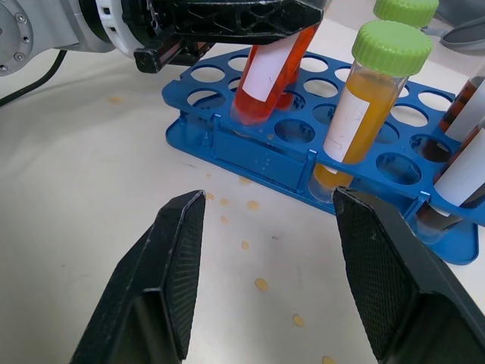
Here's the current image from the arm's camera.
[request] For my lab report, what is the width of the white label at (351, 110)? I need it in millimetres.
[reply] 16mm
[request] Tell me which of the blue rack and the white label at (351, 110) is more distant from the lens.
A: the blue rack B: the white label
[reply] A: the blue rack
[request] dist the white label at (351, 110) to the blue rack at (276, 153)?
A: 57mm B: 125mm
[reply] A: 57mm
